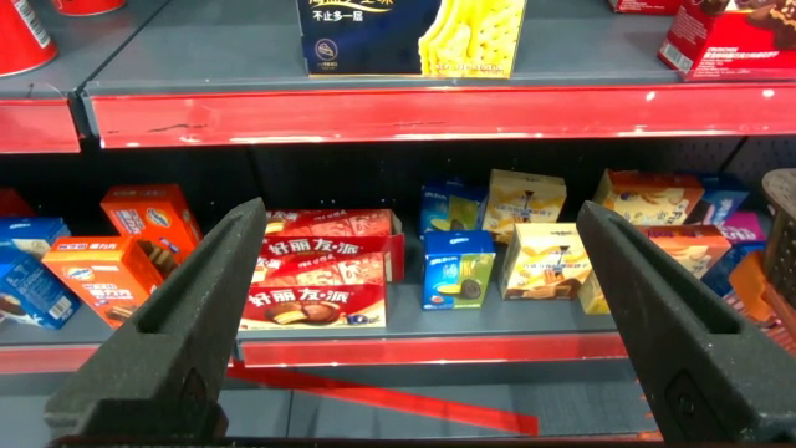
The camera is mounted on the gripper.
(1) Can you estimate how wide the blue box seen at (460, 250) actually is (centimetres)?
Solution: 9.9 cm
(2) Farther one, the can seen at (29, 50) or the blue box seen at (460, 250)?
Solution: The blue box
